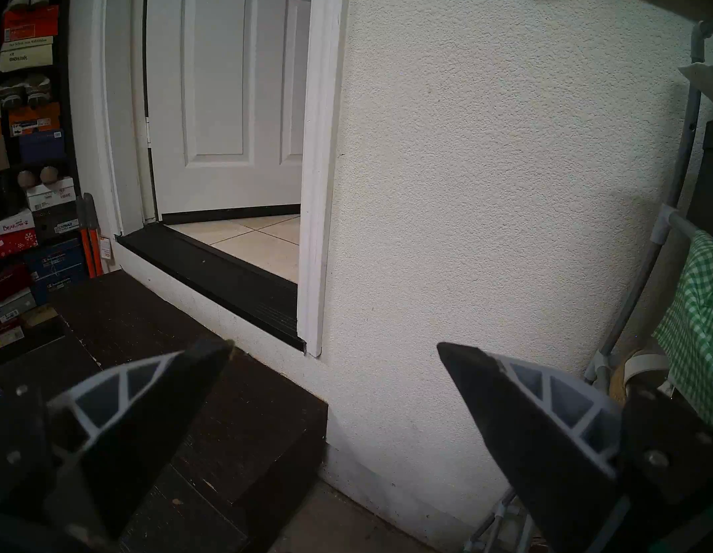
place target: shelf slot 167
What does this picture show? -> It shows a partly open white door above dark wooden steps, next to a white textured wall, with two gripper fingers in the foreground.
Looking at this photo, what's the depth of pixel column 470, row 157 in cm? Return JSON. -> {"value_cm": 38.6}
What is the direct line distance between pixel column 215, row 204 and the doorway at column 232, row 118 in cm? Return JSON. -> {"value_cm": 31.5}
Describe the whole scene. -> A gripper's two dark fingers reach in from the lower corners, in front of a rough white wall and an open doorway with pale floor tiles inside. Dark steps lead up to the door, and shelves stacked with shoes and boxes stand at the left. At the right, a grey tubular frame stands near a hanging checked cloth.
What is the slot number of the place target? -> 167
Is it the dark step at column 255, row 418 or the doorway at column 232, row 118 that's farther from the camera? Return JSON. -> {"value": "doorway"}
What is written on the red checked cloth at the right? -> The checked cloth is green and white, with no visible writing.
